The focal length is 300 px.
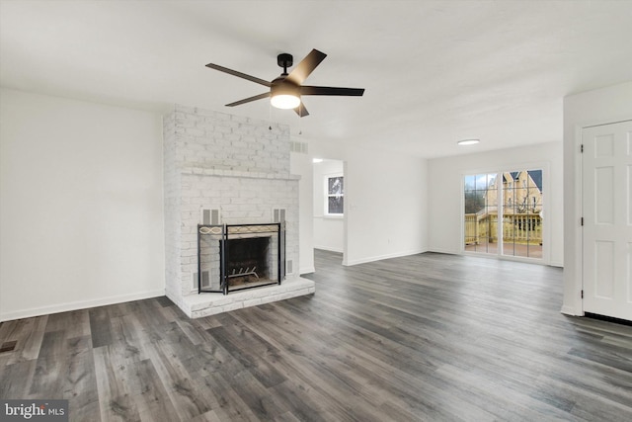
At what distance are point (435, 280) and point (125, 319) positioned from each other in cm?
465

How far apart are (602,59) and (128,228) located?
5618 millimetres

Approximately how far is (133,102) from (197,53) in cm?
177

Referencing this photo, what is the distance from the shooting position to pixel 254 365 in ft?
8.25

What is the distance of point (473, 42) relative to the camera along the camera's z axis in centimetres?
248

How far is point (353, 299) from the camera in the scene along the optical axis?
4238mm

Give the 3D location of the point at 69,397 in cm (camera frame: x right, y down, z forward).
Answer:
(-169, 128, 210)

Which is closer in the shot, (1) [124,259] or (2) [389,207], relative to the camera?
(1) [124,259]

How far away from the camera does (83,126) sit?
392 centimetres

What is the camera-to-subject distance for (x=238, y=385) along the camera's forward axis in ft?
7.32

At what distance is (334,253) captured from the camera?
8.30m

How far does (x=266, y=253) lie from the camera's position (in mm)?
4656

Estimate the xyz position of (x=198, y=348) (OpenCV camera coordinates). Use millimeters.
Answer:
(-1081, 1268, 2816)

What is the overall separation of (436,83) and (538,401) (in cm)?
295

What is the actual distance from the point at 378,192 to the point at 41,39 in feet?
20.3

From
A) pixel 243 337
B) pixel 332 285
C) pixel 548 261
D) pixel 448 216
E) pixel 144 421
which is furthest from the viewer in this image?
pixel 448 216

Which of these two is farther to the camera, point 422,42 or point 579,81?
point 579,81

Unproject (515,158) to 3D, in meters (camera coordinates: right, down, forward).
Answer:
(4.55, -1.19, 6.93)

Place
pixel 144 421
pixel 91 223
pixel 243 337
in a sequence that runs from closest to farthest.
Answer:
pixel 144 421
pixel 243 337
pixel 91 223

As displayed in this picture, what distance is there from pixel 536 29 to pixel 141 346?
424 cm

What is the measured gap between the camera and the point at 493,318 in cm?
351

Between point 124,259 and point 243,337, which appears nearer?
point 243,337

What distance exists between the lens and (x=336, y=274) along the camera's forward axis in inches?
229
